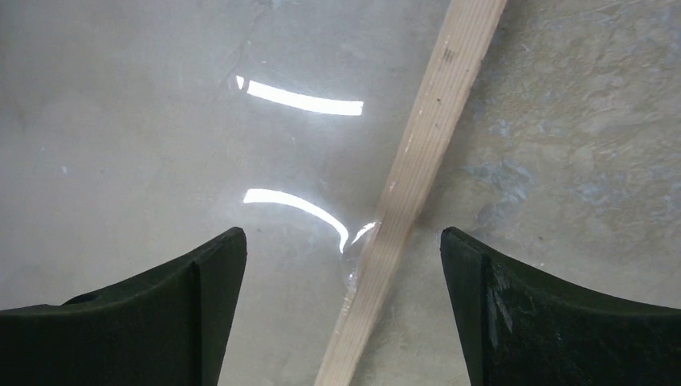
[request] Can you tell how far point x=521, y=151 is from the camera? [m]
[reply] Roughly 0.155 metres from the viewpoint.
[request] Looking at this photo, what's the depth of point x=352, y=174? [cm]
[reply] It's about 18.1 centimetres away.
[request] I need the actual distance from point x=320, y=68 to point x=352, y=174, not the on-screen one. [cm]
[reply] About 5.4 centimetres apart.
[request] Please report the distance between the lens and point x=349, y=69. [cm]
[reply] Looks like 16.6 centimetres.
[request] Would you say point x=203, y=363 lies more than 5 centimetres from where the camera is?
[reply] Yes.
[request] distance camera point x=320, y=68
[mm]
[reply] Its depth is about 169 millimetres.
